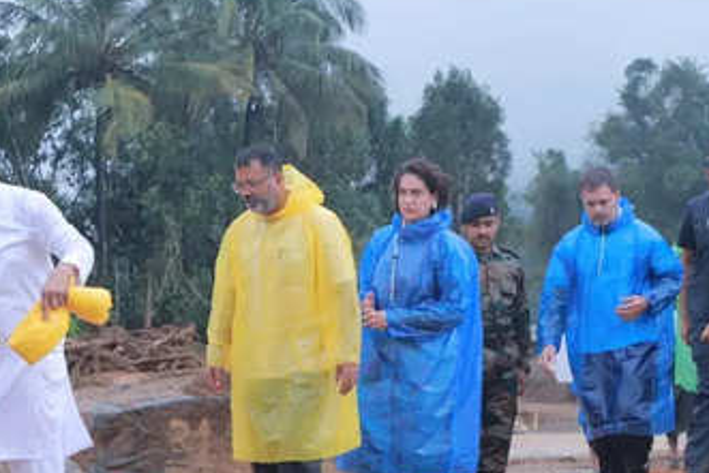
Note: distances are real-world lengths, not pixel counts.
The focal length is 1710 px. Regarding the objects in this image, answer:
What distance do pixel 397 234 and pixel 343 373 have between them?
1097 mm

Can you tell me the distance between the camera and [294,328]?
22.6 ft

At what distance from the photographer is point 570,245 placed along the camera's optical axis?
8.60 meters

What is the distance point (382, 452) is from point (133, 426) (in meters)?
6.27

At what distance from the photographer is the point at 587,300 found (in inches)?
331

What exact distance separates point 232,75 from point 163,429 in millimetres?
23242

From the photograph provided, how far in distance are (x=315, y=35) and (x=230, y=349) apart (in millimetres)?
32813

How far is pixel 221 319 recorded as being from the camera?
23.5ft

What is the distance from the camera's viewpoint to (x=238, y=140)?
127 ft

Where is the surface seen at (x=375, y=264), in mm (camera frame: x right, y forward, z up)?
(96, 7646, -124)

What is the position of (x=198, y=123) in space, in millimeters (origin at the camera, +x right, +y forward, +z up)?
(-3415, 37723, 2478)

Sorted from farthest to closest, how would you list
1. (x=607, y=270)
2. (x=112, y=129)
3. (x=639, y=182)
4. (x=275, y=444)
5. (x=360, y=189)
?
1. (x=639, y=182)
2. (x=360, y=189)
3. (x=112, y=129)
4. (x=607, y=270)
5. (x=275, y=444)

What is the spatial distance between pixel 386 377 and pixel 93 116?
30.7m

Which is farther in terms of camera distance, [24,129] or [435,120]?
[435,120]

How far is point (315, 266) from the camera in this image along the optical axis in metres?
6.94

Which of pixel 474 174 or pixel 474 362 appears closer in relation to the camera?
pixel 474 362

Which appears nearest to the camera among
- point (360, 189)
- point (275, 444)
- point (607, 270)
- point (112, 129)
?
point (275, 444)

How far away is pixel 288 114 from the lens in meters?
38.2

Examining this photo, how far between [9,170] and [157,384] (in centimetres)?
2405

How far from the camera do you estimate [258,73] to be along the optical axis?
127 ft

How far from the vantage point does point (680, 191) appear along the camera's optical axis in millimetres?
50997

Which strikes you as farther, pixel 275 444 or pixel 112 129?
pixel 112 129

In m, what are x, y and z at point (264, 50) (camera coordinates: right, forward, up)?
(-2.02, 38.83, 4.19)
